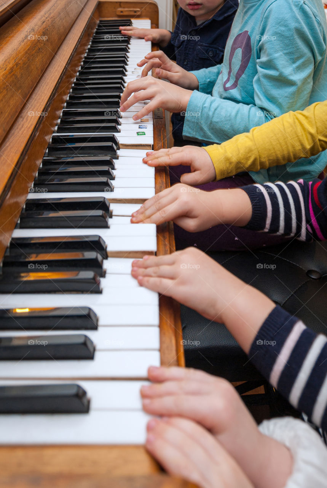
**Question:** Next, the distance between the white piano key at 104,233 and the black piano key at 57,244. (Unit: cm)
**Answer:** 5.1 cm

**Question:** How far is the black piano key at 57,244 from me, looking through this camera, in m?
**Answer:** 0.434 m

